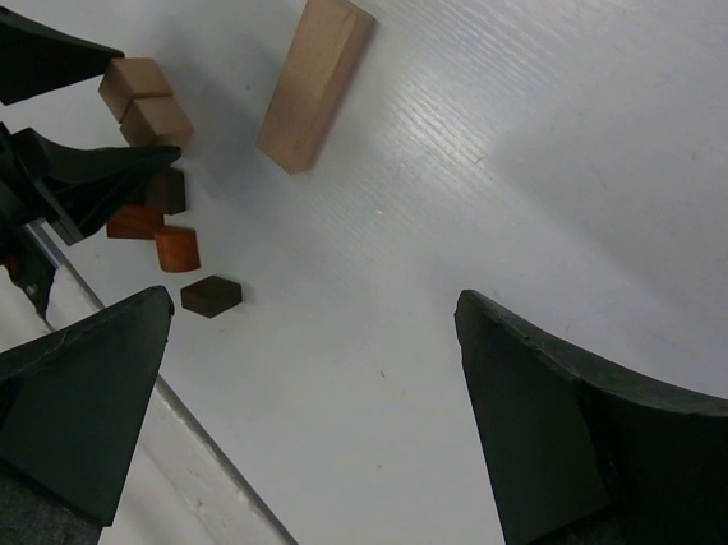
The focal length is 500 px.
Along whichever side is longest, how long is the tan bar?
0.089 m
What would you say the width of the small dark brown block is?
0.040 m
What does the tan bar measure across?
0.034 m
